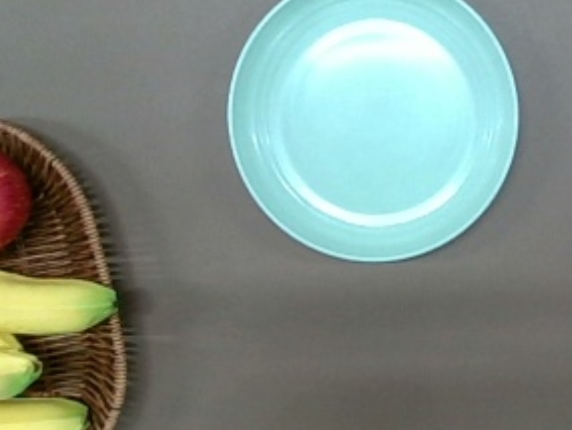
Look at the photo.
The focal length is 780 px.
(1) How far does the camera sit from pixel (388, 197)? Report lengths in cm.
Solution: 54.9
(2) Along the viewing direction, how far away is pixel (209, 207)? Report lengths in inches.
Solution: 23.0
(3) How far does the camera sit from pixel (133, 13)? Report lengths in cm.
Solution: 57.8
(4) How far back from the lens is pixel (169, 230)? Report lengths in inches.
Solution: 23.4
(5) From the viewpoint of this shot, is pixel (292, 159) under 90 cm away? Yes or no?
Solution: Yes
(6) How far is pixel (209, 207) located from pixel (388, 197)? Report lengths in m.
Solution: 0.131
